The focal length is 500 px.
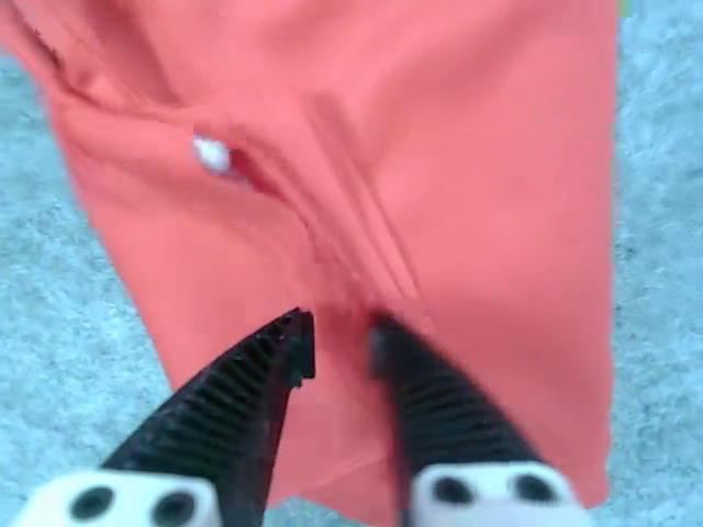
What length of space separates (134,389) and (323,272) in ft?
0.263

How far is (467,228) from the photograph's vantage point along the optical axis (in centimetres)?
13.7

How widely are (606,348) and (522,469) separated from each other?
0.094 m

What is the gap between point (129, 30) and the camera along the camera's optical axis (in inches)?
4.69

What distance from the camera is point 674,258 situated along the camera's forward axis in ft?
0.475

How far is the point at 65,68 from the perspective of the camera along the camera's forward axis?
121mm

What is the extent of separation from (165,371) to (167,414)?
7.6 centimetres

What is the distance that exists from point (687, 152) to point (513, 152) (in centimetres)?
4.7

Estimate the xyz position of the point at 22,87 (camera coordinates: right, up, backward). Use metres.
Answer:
(-0.081, 0.043, -0.126)

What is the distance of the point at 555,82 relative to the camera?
4.76 inches

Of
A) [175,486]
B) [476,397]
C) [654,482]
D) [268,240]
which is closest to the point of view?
[175,486]

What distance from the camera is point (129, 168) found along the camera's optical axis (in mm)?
131

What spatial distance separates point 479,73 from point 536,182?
3.2 cm

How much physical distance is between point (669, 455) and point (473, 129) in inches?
5.64

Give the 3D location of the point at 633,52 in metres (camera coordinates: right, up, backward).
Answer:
(0.069, 0.049, -0.120)

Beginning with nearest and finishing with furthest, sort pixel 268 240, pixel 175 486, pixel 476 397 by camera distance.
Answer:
pixel 175 486, pixel 476 397, pixel 268 240

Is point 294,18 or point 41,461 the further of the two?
point 41,461

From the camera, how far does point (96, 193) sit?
136 millimetres

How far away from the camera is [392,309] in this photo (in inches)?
5.76

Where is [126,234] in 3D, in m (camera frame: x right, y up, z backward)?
(-0.061, 0.006, -0.141)

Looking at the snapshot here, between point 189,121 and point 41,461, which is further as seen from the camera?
point 41,461

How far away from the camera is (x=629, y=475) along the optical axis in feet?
0.602

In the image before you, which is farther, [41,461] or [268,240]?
[41,461]
